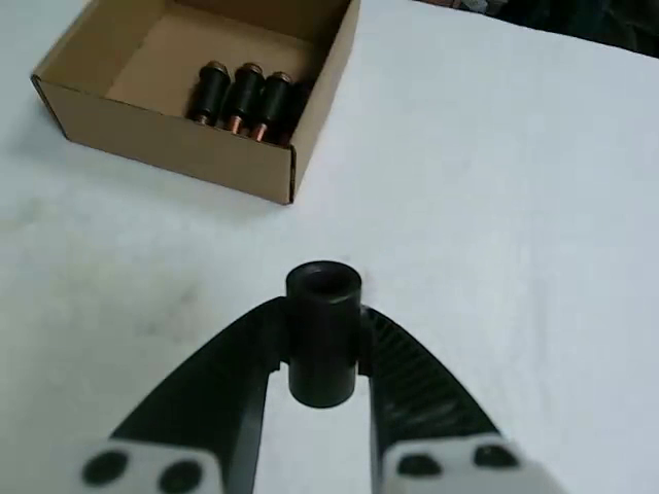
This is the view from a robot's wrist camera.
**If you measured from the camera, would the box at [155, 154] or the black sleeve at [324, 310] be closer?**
I'd say the black sleeve.

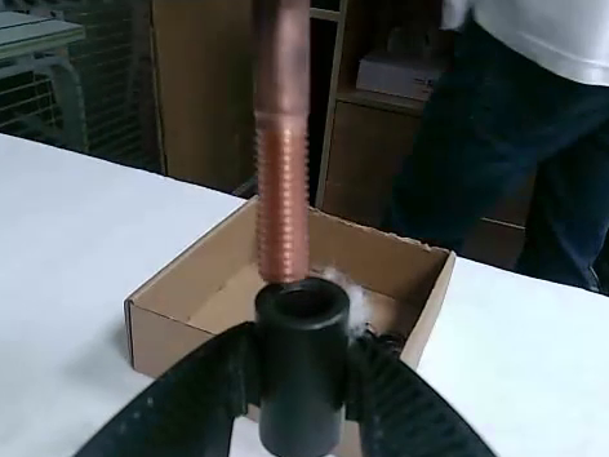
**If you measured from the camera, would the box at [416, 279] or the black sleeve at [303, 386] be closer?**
I'd say the black sleeve.

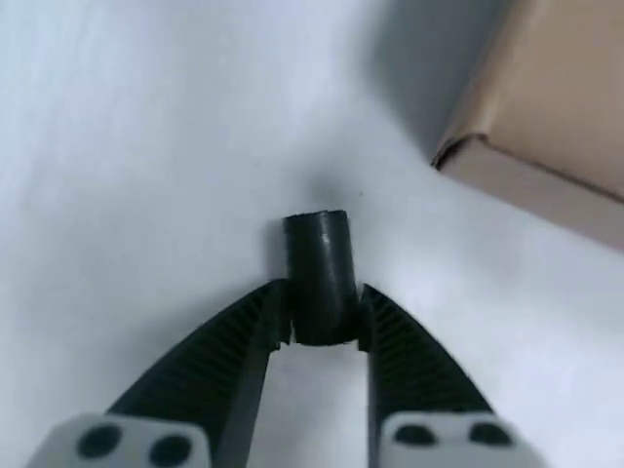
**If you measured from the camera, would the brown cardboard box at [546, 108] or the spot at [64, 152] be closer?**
I'd say the brown cardboard box at [546, 108].

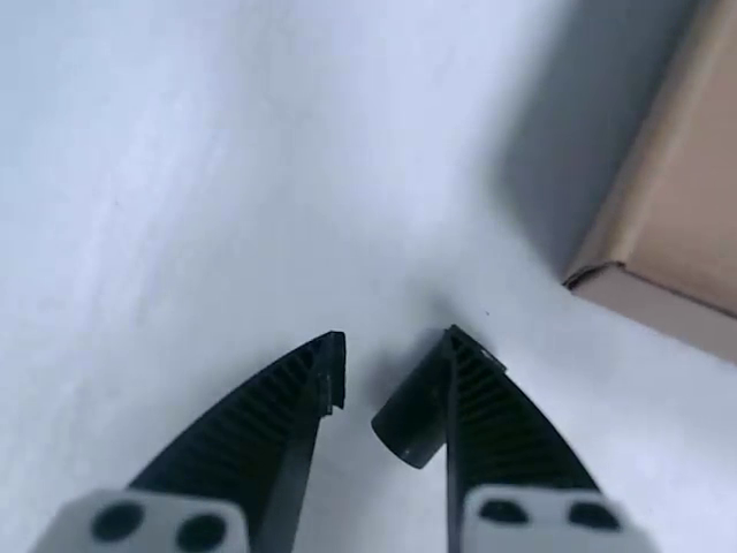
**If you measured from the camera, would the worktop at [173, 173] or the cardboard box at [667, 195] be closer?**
I'd say the cardboard box.

